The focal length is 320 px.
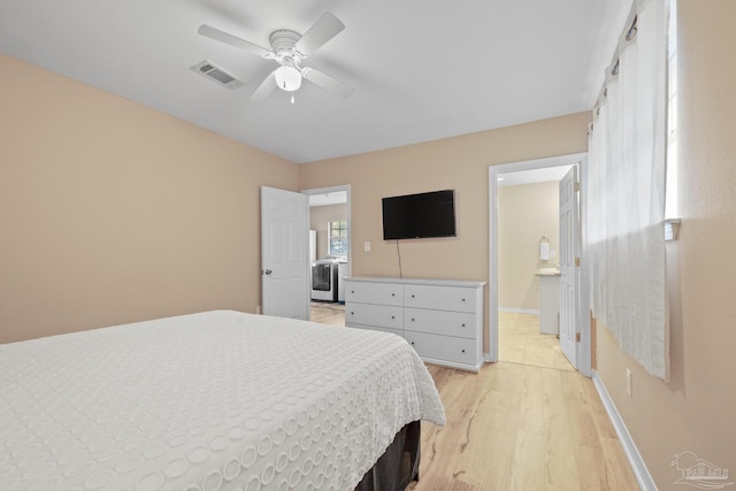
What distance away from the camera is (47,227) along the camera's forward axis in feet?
7.27

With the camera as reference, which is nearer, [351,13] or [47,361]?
[47,361]

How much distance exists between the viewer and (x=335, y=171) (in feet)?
14.0

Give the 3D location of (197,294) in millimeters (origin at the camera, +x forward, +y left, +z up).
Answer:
(3164, 1705, -494)

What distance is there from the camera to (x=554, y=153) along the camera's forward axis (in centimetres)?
299

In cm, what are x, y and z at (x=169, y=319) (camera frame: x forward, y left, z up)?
(199, 125, -46)

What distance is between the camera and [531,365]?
311 cm

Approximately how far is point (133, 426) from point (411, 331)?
2.78 m

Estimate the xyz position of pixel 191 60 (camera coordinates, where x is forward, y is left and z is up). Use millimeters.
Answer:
(2109, 1175, 1232)

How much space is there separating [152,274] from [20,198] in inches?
38.9

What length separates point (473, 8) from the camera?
1667mm

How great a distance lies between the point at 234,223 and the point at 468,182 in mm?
2635

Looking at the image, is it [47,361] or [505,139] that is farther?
[505,139]

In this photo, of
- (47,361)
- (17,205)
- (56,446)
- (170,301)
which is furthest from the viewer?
(170,301)

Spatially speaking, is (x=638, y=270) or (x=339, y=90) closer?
(x=638, y=270)

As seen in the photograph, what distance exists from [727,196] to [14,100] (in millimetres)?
3633

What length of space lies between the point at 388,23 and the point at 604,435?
2.76m

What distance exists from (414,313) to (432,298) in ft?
0.87

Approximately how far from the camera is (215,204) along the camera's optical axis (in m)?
3.38

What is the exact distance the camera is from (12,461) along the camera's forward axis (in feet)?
2.00

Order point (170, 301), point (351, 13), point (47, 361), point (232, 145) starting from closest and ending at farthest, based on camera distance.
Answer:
point (47, 361)
point (351, 13)
point (170, 301)
point (232, 145)

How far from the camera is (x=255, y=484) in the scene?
0.69 m

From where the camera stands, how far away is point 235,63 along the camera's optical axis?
215cm
